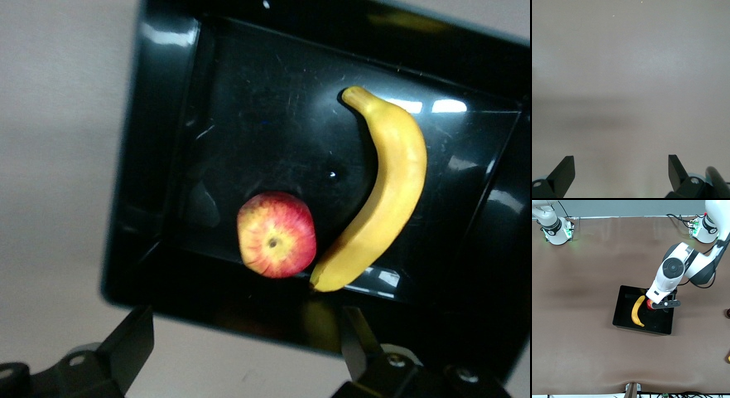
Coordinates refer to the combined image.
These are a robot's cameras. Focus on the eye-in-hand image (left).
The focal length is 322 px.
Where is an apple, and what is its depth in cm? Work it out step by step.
Pixel: (275, 235)
Edge pixels: (238, 239), (315, 229)
Size in the image = √((315 - 238)² + (239 - 229)²) = 78 px
Physical size ≈ 6.2 cm
Depth = focal length · physical size / size in the image = 322 · 6.2 / 78 = 25.6 cm
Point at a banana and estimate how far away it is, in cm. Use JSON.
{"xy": [385, 195], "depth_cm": 27.9}
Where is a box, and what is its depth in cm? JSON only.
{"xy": [150, 166], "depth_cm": 25.9}
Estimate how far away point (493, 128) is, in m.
0.29
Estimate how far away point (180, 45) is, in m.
0.25
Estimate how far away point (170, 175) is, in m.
0.31
